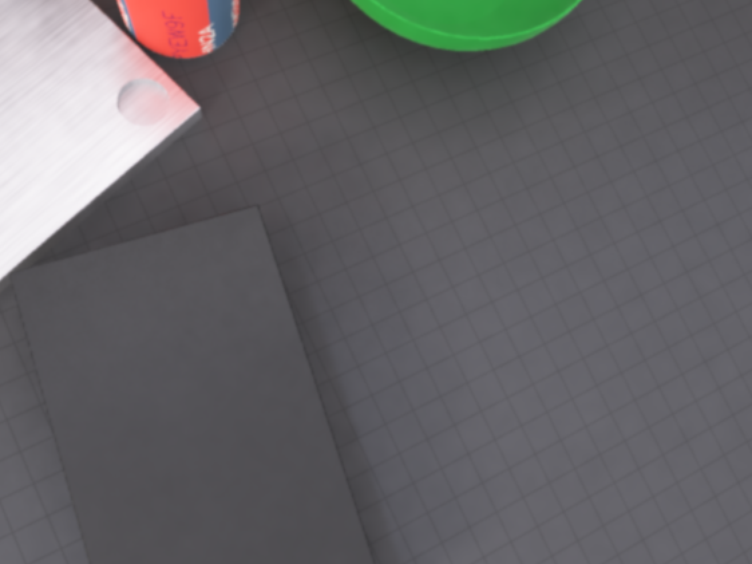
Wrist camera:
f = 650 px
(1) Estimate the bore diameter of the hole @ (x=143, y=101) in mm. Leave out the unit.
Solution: 28
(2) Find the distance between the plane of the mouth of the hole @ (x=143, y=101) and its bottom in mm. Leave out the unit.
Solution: 6
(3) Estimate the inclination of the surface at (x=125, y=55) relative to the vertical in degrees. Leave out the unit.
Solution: 90
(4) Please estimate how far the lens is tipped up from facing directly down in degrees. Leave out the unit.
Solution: 15
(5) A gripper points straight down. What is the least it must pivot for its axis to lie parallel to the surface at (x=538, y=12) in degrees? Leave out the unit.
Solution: 48
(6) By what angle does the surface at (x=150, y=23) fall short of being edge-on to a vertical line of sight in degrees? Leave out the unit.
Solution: 0
